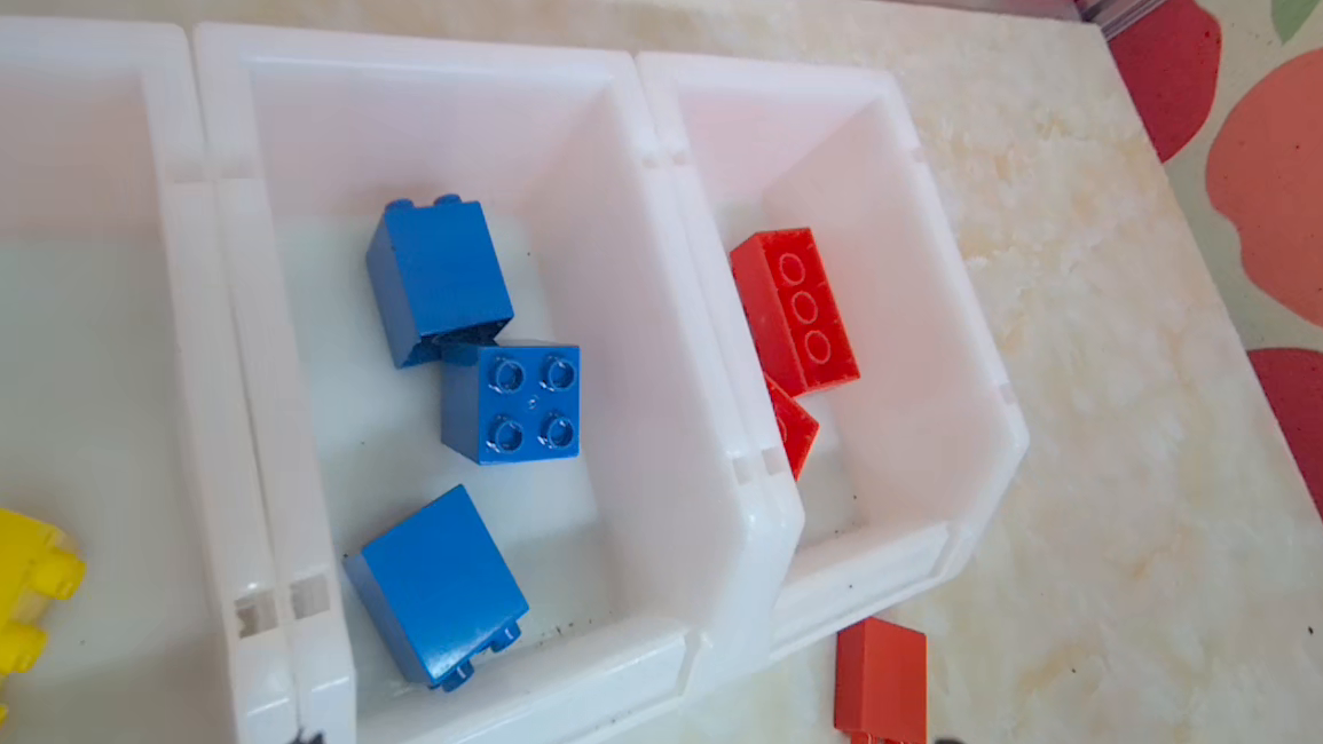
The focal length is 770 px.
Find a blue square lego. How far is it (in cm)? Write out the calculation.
Location: (431, 578)
Endpoints: (400, 522), (476, 656)
Size in pixels = sqrt((476 - 400)^2 + (656 - 522)^2) = 154 px
Physical size ≈ 3.9 cm
Distance = focal length * physical size / size in pixels = 770 * 3.9 / 154 = 19.5 cm
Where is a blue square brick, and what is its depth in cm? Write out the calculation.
Location: (508, 384)
Endpoints: (510, 345), (510, 461)
Size in pixels = 461 - 345 = 116 px
Physical size ≈ 3.1 cm
Distance = focal length * physical size / size in pixels = 770 * 3.1 / 116 = 20.6 cm
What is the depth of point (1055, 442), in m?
0.41
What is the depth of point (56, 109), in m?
0.17
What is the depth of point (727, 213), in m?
0.34
